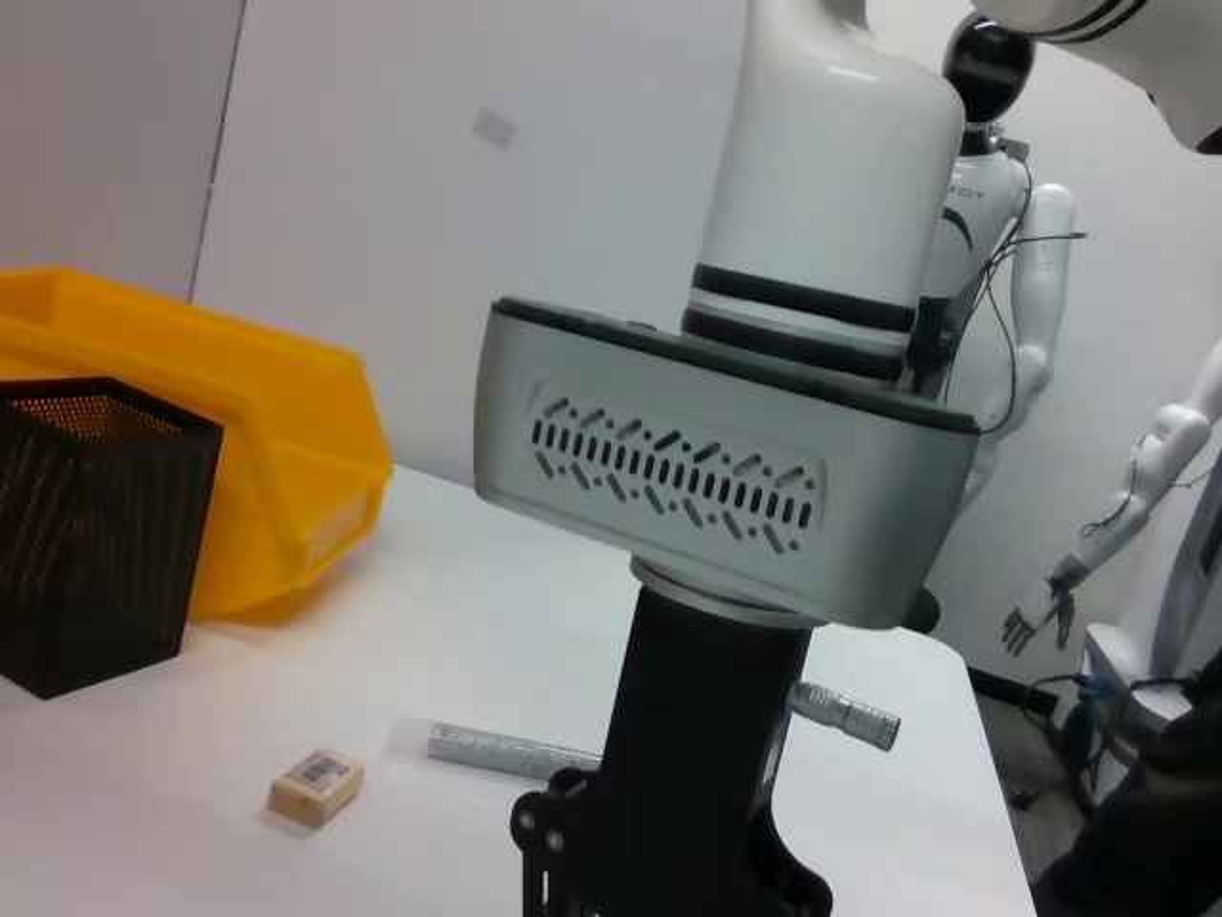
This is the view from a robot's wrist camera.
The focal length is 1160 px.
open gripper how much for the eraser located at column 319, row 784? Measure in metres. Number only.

0.032

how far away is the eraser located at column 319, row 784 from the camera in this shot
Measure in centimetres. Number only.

43.5

